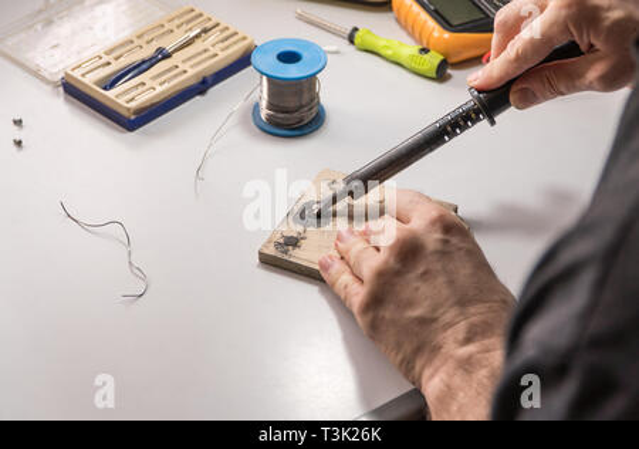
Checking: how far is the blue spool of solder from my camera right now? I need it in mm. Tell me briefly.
Close to 678 mm.
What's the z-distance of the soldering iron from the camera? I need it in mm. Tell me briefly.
Estimated at 640 mm.
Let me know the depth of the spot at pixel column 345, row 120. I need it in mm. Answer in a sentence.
It's about 718 mm away.
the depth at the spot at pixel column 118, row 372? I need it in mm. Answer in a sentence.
Its depth is about 568 mm.
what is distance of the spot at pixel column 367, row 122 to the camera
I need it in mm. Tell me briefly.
Somewhere near 715 mm.
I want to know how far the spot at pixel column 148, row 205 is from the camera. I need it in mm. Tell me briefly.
650 mm or so.
